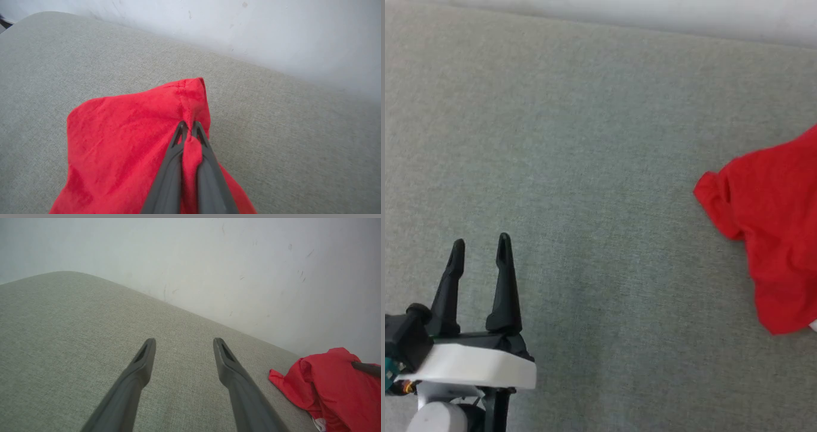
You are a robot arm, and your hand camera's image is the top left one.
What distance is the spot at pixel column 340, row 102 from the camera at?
218 millimetres
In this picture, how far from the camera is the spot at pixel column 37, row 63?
277 millimetres
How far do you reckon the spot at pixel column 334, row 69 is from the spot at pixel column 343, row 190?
251 millimetres
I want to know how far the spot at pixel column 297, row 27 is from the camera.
265 millimetres
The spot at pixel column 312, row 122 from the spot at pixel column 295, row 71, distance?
189 millimetres
